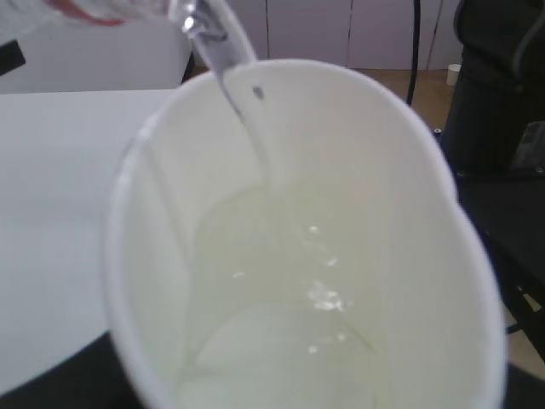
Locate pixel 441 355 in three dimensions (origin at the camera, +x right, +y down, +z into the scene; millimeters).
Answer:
(30, 30, 76)

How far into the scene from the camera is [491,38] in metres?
0.338

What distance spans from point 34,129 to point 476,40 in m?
0.492

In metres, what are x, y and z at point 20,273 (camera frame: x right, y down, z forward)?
(-0.210, 0.069, 0.352)

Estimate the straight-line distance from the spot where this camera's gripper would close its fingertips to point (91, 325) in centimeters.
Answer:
24.4

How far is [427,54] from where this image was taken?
8.152 feet

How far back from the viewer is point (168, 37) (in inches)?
72.61

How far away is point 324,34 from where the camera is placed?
2231 mm

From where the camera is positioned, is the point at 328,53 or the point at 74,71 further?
the point at 328,53

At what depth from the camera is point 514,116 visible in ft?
1.201

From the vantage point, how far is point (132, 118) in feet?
1.716

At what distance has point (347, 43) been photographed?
226.9cm

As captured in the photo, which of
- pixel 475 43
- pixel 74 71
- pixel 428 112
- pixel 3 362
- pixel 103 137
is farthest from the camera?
pixel 428 112

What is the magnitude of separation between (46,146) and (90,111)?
78 millimetres

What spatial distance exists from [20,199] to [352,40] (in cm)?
211.4

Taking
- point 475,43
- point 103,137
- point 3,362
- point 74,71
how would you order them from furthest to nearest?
point 74,71 → point 103,137 → point 475,43 → point 3,362

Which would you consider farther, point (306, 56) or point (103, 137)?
point (306, 56)

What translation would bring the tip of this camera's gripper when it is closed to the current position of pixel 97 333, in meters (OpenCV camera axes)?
(-0.129, 0.068, 0.186)

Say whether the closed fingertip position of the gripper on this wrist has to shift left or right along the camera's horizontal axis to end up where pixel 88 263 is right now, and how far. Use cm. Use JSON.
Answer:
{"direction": "left", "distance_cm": 15.7}

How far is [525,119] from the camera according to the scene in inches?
14.49

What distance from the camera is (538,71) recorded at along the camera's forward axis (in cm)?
31.8

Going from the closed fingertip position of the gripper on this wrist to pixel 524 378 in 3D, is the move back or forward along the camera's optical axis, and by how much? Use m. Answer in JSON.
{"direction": "back", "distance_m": 0.052}

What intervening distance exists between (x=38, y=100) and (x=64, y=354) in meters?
0.398

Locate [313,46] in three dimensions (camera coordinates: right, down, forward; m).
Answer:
(0.223, -0.779, 2.273)

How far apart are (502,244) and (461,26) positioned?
19.3cm

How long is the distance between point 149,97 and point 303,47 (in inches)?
73.43

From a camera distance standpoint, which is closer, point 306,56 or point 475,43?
point 475,43
